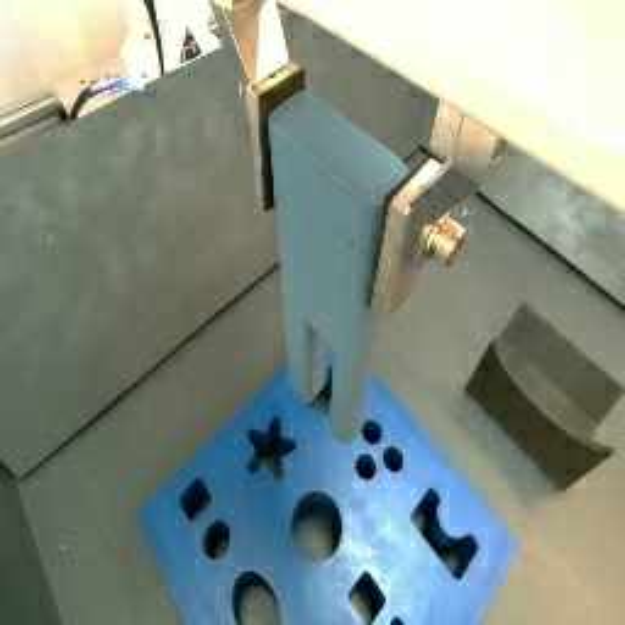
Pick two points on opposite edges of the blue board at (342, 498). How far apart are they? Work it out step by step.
Physical span ≈ 28.5 cm
Edge pixels: (155, 498), (479, 498)
Apparent span = 479 − 155 = 324 px
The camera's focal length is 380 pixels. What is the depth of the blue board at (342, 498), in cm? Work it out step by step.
Distance from the camera = focal length × physical span / apparent span = 380 × 28.5 / 324 = 33.4 cm
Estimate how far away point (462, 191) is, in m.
0.104
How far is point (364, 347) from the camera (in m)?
0.174
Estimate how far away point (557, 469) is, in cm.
38.3
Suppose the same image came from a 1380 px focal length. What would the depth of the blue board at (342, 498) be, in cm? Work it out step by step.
Distance from the camera = focal length × physical span / apparent span = 1380 × 28.5 / 324 = 121.4 cm
